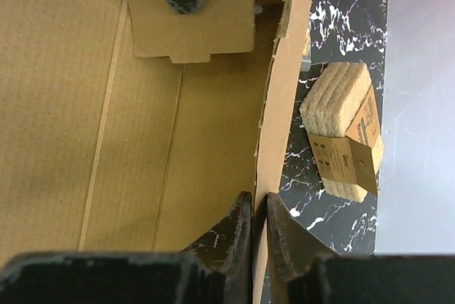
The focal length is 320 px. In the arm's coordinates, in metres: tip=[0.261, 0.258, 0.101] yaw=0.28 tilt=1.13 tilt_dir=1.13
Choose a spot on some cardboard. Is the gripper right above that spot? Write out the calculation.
Cardboard: at (344, 158)
Spot straight below the gripper: (146, 181)
Offset right in the image ≈ 0.229 m
Offset up in the image ≈ -0.006 m (as if seen from straight overhead; perspective puts the point's pixel above the landing spot)
Image right, in the arm's axes = (cos(yaw), sin(yaw)) = (cos(0.28), sin(0.28)) = (0.961, 0.276)
Image up, in the arm's axes = (-sin(yaw), cos(yaw)) = (-0.276, 0.961)
Move = offset right * image right + offset up * image up = 0.229 * (0.961, 0.276) + (-0.006) * (-0.276, 0.961) = (0.222, 0.057) m
Goal = tip + move = (0.261, 0.258) + (0.222, 0.057) = (0.483, 0.315) m
Distance to move = sqrt(0.222^2 + 0.057^2) = 0.229 m
Lined up (within 0.02 m)? 0.229 >= 0.02, so no
